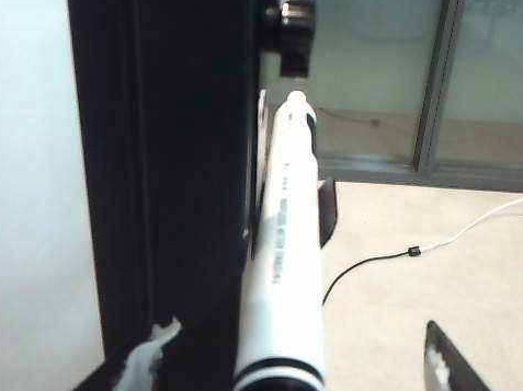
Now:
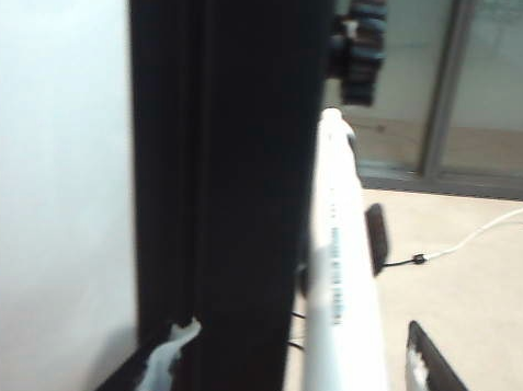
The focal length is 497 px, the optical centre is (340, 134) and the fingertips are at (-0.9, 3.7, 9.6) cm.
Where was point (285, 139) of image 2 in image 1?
[222, 110]
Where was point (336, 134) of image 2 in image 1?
[296, 113]
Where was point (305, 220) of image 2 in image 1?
[249, 189]
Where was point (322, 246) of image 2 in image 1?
[271, 216]
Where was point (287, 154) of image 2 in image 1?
[225, 124]
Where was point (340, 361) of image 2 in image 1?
[275, 315]
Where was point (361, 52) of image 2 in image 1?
[291, 22]
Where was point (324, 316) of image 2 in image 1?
[266, 276]
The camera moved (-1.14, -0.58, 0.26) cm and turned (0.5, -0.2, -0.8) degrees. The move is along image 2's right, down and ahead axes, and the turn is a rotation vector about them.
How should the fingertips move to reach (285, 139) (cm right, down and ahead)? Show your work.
Match in image 1: (222, 110)
Lens distortion: small
Corrected for the turn = (222, 110) rotated by (-0.5, 0.2, 0.8) degrees = (224, 113)
Parallax in x = 224 − 285 = -61 px
Pixels from centre = 224 − 340 = -116 px
Depth = (focal length × move right − pixels from centre × move ahead) / parallax = (497 × (-1.14) − (-116) × 0.26) / (-61) = (-566.58 − (-30.16)) / (-61) = -536.42 / (-61) = 8.8 cm
Right of the camera = (x − centre x) × depth / focal length = (285 − 340) × 8.8 / 497 = -1.0 cm
Down from the camera = (y − centre y) × depth / focal length = (139 − 134) × 8.8 / 497 = 0.1 cm
From the fingertips = (right, down, depth) − fingertips = (-1.0, 0.1, 8.8) − (-0.9, 3.7, 9.6) = (-0.1, -3.6, -0.8) cm
Would closing now pinch that exact spot? no
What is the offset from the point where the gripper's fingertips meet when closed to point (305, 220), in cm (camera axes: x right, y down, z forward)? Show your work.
Match in image 1: (249, 189)
Lens distortion: small
Corrected for the turn = (249, 189) rotated by (-0.5, 0.2, 0.8) degrees = (250, 192)
Parallax in x = 250 − 305 = -55 px
Pixels from centre = 250 − 340 = -90 px
Depth = (focal length × move right − pixels from centre × move ahead) / parallax = (497 × (-1.14) − (-90) × 0.26) / (-55) = (-566.58 − (-23.4)) / (-55) = -543.18 / (-55) = 9.9 cm
Right of the camera = (x − centre x) × depth / focal length = (305 − 340) × 9.9 / 497 = -0.7 cm
Down from the camera = (y − centre y) × depth / focal length = (220 − 134) × 9.9 / 497 = 1.7 cm
From the fingertips = (right, down, depth) − fingertips = (-0.7, 1.7, 9.9) − (-0.9, 3.7, 9.6) = (0.2, -2.0, 0.3) cm
Would closing now pinch that exact spot? maybe
